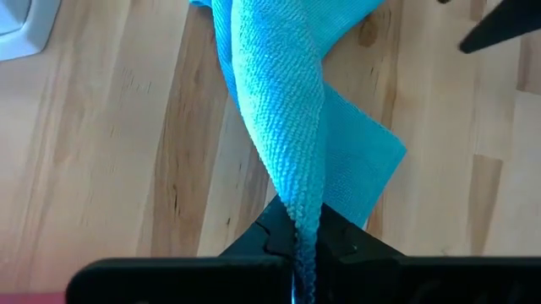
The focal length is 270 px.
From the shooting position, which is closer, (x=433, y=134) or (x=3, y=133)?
(x=3, y=133)

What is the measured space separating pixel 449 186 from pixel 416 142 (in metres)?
0.051

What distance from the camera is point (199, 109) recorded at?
218 millimetres

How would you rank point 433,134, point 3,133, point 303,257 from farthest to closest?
1. point 433,134
2. point 3,133
3. point 303,257

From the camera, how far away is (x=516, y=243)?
256 mm

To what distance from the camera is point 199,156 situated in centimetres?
21.6

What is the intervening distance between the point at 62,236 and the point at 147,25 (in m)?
0.171

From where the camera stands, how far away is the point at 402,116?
24.5 cm

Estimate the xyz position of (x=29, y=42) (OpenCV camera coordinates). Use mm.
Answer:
(-168, -77, 187)

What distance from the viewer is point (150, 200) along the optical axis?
0.208 metres

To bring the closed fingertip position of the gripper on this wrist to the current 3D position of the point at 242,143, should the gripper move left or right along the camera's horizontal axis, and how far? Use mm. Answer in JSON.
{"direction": "left", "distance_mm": 35}

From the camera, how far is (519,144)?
0.262 m

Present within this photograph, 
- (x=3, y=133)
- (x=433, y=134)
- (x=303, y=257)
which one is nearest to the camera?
(x=303, y=257)

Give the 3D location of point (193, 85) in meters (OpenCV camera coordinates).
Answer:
(-0.063, -0.055, 0.218)

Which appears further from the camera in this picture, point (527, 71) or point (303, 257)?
point (527, 71)

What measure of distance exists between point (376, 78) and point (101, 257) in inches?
10.48

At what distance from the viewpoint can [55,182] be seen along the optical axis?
0.198 m

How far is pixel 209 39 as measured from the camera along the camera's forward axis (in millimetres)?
222

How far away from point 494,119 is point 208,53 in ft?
0.892

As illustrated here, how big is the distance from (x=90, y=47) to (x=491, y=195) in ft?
1.211

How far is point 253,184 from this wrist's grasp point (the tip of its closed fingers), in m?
0.115

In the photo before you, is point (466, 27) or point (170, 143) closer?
point (170, 143)

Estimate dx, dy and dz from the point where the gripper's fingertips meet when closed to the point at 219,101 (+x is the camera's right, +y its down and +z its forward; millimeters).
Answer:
(-53, -62, 111)

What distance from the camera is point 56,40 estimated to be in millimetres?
203

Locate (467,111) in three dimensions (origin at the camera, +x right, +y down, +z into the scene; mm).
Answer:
(184, -40, 256)

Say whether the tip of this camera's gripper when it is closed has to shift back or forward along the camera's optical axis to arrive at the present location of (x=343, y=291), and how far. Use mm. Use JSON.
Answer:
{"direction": "back", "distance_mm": 54}

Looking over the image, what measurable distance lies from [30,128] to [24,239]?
3.13 inches
